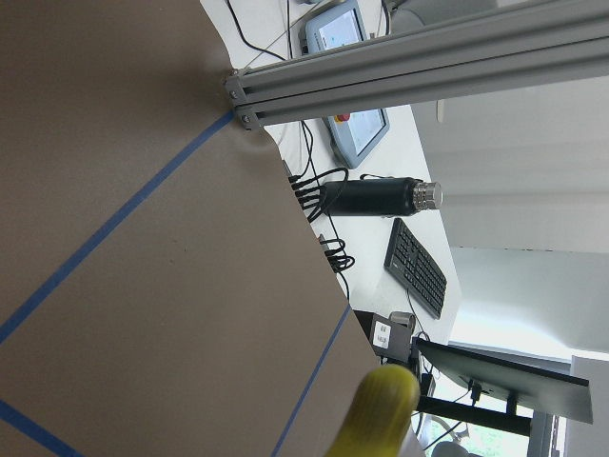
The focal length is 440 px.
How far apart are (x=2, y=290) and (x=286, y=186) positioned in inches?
14.38

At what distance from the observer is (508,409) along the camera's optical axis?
103.1 cm

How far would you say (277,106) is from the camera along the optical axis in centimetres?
49.9

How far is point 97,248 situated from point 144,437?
0.197 meters

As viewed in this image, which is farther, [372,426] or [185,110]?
[185,110]

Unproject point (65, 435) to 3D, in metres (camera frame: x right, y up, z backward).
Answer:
(-0.204, -0.175, -0.375)

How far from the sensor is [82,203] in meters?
0.384

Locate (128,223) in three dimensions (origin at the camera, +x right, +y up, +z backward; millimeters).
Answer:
(-167, 7, -420)

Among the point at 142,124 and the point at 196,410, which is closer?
the point at 142,124

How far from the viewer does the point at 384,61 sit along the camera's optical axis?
41.2cm

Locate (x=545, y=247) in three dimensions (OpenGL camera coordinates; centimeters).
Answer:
(117.6, -8.2, -215.1)

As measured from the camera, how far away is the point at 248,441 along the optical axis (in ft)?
1.857

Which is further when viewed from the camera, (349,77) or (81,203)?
(349,77)

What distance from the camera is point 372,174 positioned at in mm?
1049

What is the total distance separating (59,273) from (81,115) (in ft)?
0.447

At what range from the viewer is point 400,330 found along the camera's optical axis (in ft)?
3.415

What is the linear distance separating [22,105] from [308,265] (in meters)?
0.421

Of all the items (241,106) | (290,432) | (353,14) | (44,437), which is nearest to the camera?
(44,437)

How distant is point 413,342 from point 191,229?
2.703 ft

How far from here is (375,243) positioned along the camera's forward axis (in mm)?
1072

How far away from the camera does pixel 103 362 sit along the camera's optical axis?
1.321 ft

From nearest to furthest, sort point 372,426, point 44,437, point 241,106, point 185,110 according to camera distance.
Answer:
point 372,426 < point 44,437 < point 185,110 < point 241,106

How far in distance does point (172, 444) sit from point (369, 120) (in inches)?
29.38
